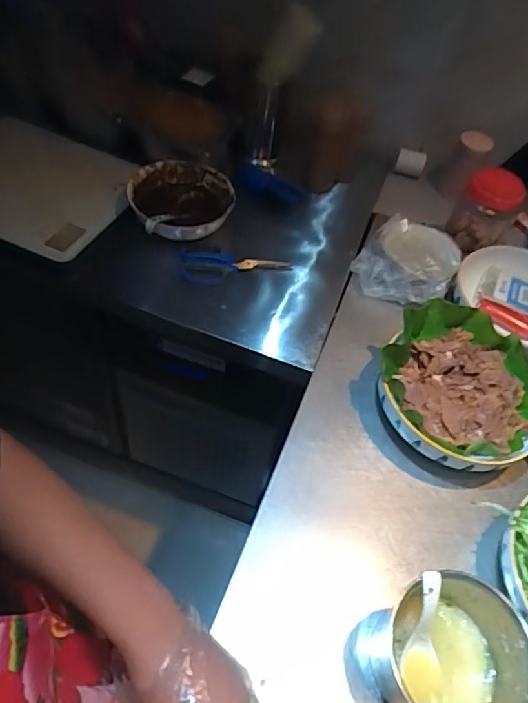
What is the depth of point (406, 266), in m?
0.841
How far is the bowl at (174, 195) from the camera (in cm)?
85.9
